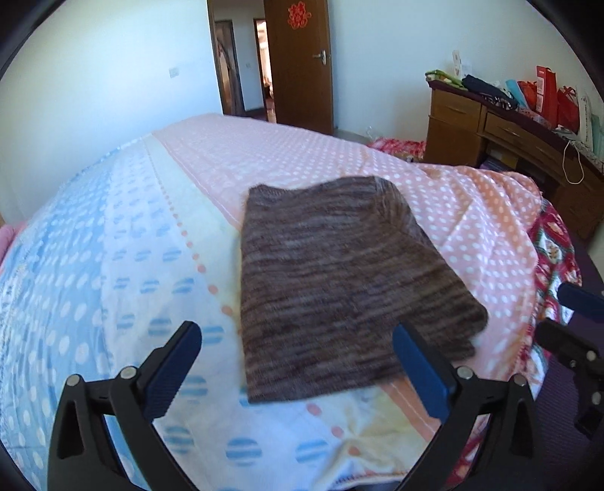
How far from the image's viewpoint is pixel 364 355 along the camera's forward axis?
16.2 centimetres

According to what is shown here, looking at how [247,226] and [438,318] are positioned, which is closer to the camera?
[438,318]

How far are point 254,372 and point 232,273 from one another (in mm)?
119

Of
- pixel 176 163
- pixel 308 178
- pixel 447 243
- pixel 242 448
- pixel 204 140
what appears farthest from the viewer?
pixel 204 140

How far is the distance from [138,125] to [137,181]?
71.75 inches

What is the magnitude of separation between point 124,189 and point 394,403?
0.70 meters

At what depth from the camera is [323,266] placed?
0.21 meters

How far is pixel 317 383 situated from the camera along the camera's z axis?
0.16 meters

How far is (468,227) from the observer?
0.813ft

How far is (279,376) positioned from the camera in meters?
0.16

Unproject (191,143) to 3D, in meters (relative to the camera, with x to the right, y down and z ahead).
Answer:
(-0.354, -0.388, 0.664)

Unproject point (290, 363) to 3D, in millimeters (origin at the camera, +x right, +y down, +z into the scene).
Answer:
(-3, 82, 166)

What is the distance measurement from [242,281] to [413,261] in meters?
0.16

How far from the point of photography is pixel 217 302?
22.7 centimetres

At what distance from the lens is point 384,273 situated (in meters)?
0.19

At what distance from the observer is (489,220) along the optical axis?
0.27 m

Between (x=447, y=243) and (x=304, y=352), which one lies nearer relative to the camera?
(x=304, y=352)

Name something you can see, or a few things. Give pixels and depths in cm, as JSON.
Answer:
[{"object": "folded brown knitted sweater", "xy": [332, 287], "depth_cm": 19.7}, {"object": "open wooden door", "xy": [298, 64], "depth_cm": 184.8}, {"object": "wooden desk", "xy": [472, 121], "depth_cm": 73.5}]
